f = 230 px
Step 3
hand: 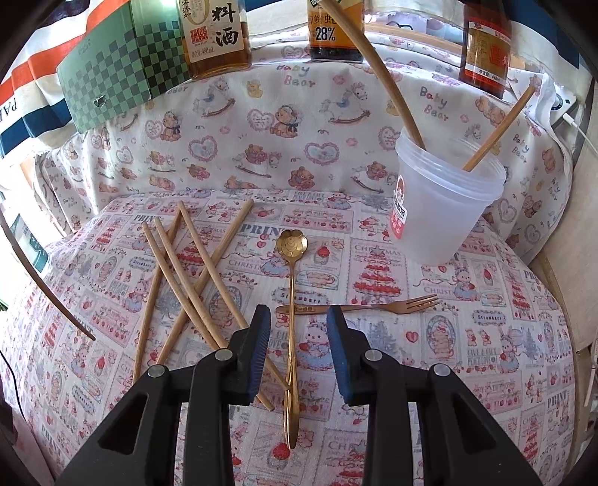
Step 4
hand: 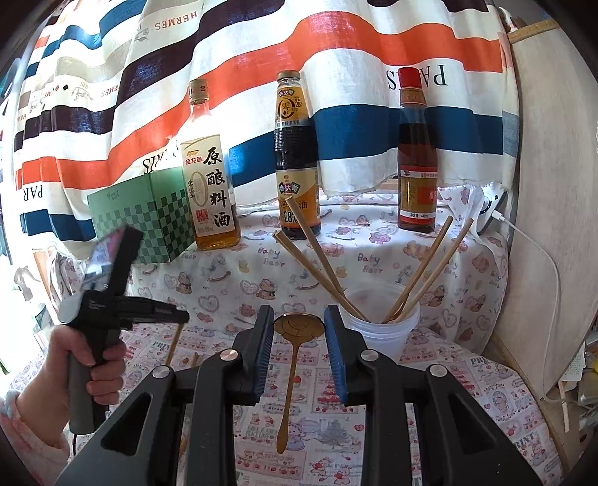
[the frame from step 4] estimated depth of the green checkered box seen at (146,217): 10.6 in
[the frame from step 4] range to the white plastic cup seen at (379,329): 8.4 in
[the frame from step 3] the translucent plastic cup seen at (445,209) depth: 5.5 in
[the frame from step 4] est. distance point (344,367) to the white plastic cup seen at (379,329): 6.1 in
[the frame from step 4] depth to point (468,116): 8.3 in
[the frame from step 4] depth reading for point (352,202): 15.4 in
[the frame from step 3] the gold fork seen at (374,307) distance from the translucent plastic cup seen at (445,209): 3.6 in
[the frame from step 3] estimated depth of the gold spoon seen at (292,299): 6.9 in
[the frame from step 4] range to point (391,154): 11.8 in
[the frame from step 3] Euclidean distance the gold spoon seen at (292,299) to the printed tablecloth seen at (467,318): 6.1 in
